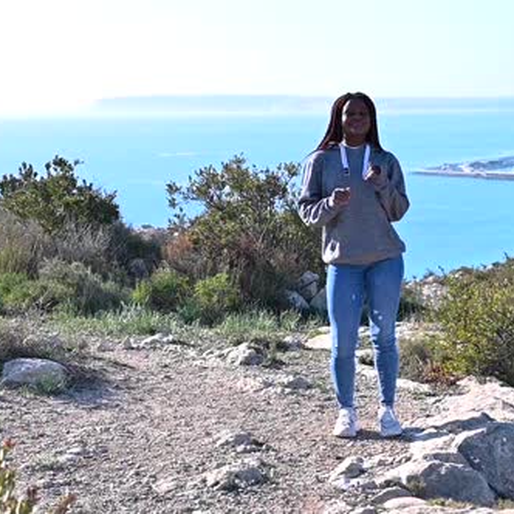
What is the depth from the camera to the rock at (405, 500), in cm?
430.1
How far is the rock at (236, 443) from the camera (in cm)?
521.9
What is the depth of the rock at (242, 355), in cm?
741.0
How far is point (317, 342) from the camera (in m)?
8.305
